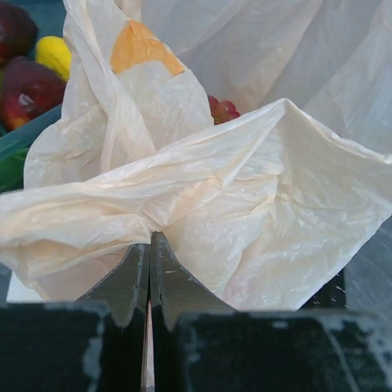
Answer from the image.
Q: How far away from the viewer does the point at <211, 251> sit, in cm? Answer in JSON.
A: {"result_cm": 14.6}
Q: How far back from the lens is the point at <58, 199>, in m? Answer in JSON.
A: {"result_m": 0.123}
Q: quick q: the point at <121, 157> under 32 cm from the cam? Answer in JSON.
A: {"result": true}
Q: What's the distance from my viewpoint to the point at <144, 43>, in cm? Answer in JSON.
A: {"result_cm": 17.5}
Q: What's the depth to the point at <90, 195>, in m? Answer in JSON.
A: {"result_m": 0.125}
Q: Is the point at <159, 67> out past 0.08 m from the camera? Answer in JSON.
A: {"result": true}
